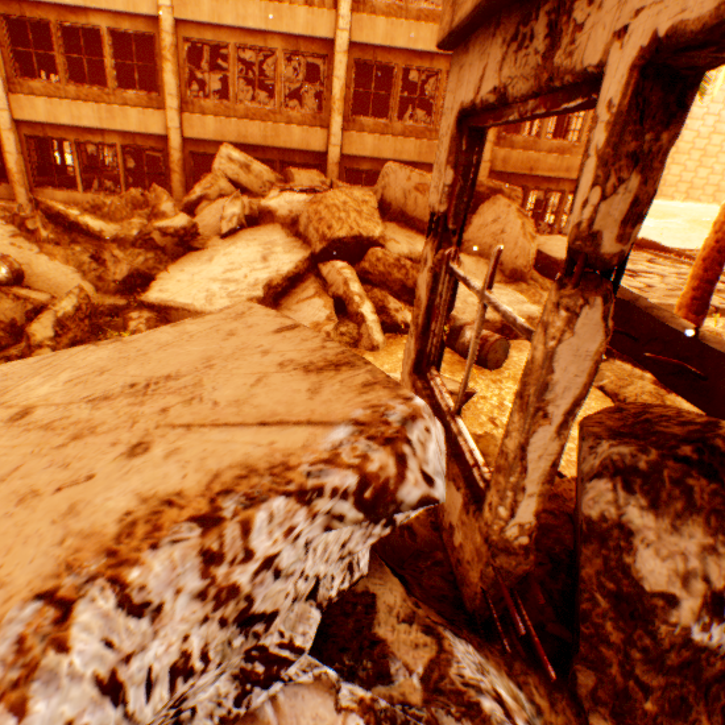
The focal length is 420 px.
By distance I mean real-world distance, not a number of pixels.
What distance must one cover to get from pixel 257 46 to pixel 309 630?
607 inches

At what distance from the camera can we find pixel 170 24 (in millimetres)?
11827

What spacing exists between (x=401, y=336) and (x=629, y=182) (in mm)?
5720

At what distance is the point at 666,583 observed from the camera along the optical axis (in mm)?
1594

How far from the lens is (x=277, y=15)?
12.0 meters

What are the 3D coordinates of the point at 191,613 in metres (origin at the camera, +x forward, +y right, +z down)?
(0.87, -0.36, 0.52)

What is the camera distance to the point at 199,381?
4.84ft

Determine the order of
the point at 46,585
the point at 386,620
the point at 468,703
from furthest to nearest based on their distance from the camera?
1. the point at 386,620
2. the point at 468,703
3. the point at 46,585

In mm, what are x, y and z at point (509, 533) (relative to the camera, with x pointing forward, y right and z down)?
(1657, 566, 663)

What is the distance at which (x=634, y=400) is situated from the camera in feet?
18.3

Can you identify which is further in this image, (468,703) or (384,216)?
(384,216)

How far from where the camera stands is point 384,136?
44.7ft

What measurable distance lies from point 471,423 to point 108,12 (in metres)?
15.2

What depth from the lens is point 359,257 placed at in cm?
905

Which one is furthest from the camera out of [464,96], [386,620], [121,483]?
[464,96]

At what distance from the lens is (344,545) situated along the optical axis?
1.17 metres

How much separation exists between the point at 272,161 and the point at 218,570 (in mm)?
14975

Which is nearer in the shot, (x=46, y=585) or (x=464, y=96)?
(x=46, y=585)

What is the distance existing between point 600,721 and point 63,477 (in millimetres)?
2047

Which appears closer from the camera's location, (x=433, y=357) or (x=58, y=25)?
(x=433, y=357)

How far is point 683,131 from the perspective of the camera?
56636 millimetres

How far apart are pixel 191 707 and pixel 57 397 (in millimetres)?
1220

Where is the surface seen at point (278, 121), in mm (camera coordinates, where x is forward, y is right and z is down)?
(13281, -2679, -7618)
